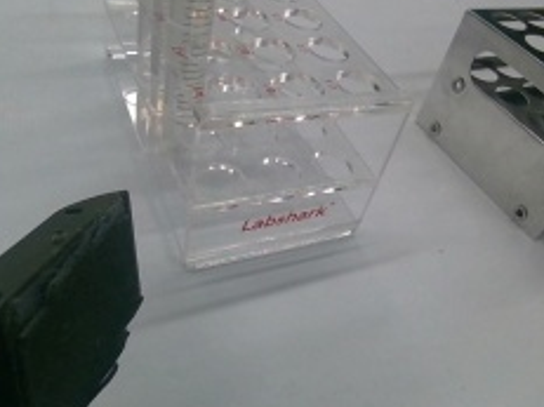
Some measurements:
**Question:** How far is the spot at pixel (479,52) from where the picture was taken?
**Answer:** 25.7 cm

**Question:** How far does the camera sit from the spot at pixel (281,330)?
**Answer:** 18.9 cm

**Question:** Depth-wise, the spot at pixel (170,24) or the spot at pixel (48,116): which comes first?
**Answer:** the spot at pixel (170,24)

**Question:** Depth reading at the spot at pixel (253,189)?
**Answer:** 18.6 cm

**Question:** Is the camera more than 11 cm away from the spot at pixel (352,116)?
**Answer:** yes

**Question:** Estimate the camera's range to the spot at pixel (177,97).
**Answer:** 17.2 cm

